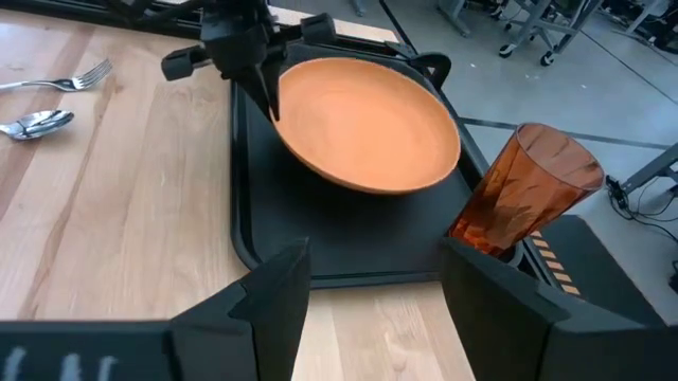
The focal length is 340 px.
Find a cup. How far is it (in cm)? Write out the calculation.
Position in the image: (525, 191)
Opposite edges: (488, 171), (556, 217)
Span in pixels = sqrt((556 - 488)**2 + (217 - 171)**2) = 82 px
Actual span ~ 7.3 cm
Distance from the camera = focal length * actual span / span in pixels = 340 * 7.3 / 82 = 30.3 cm
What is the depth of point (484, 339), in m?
0.078
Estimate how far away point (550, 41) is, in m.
3.882
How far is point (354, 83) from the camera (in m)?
0.502
